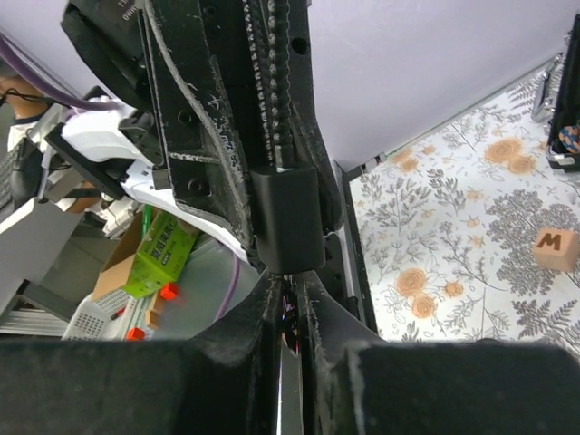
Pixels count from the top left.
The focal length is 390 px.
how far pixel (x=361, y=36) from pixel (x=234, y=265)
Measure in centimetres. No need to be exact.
Estimated: 47 centimetres.
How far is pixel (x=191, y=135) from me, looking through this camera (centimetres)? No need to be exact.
Around 17 centimetres.
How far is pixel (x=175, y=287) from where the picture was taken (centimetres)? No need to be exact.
About 84 centimetres.
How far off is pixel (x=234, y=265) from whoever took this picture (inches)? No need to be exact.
Around 30 inches.
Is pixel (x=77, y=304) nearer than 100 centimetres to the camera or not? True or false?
False
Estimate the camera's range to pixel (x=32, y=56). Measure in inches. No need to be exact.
Roughly 26 inches.
